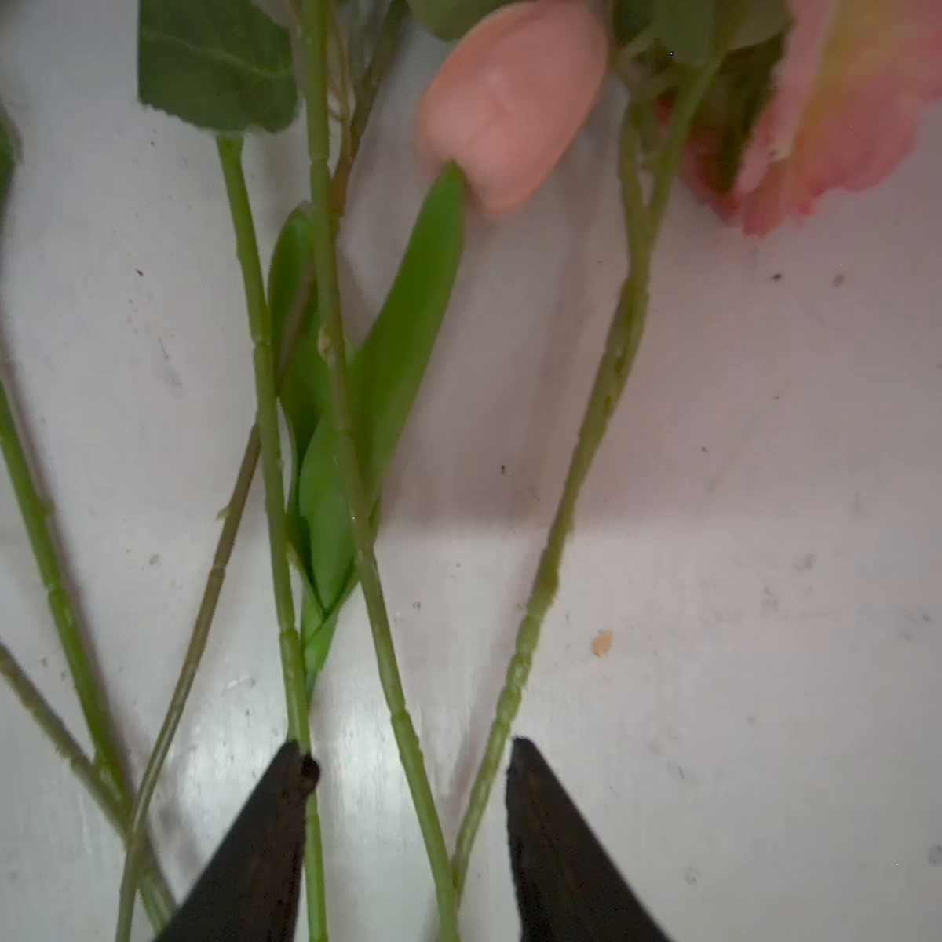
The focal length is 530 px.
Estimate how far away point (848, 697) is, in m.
0.161
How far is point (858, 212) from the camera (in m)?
0.146
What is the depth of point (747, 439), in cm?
15.2
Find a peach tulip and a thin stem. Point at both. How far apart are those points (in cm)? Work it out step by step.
Peach tulip: pixel (508, 103), depth: about 11.5 cm
Thin stem: pixel (366, 557), depth: about 14.3 cm
Offset across the image: about 10.2 cm
Depth offset = 14.3 - 11.5 = 2.8 cm
Distance = sqrt(offset across the image^2 + depth offset^2) = sqrt(10.2^2 + 2.8^2) = 10.6 cm
